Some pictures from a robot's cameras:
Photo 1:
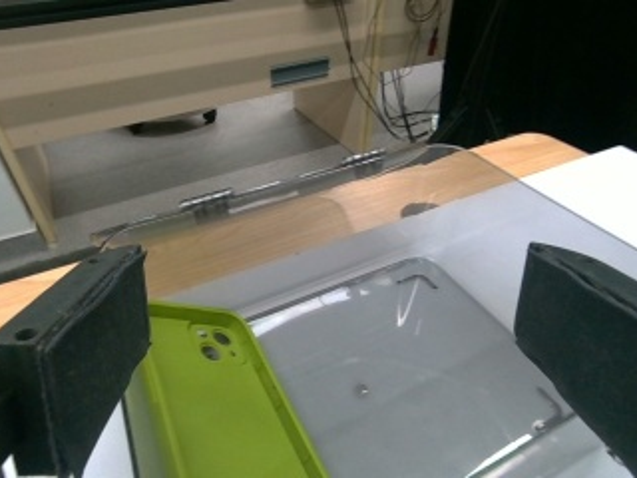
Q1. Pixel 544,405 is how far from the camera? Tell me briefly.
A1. Approximately 0.254 m.

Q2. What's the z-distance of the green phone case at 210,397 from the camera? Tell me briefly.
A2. The camera is 0.218 m from the green phone case at 210,397.

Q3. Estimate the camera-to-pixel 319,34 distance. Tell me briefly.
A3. 1.334 m from the camera.

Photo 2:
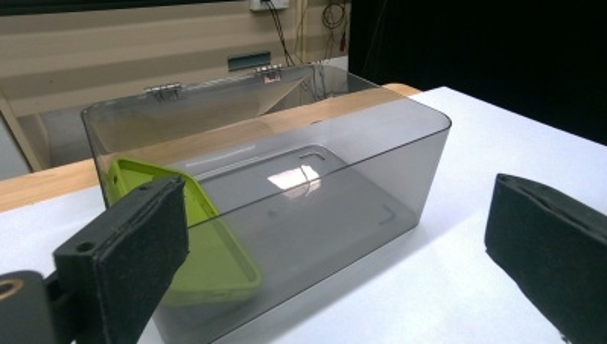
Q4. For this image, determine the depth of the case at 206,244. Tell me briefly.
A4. Approximately 0.155 m.

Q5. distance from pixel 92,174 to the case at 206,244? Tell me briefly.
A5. ~0.294 m

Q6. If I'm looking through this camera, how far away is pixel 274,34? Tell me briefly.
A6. Approximately 1.449 m.

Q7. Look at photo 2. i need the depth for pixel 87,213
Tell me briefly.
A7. Close to 0.290 m.

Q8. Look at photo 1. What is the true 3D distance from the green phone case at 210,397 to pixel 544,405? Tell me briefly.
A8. The distance is about 0.187 m.

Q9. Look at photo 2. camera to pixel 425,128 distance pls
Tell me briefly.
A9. It's roughly 0.265 m from the lens.

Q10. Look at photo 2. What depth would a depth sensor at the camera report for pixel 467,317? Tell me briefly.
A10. About 0.220 m.

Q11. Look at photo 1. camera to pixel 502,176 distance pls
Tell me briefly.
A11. 0.264 m or so.

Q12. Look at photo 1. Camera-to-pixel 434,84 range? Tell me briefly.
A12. I'd say 1.921 m.

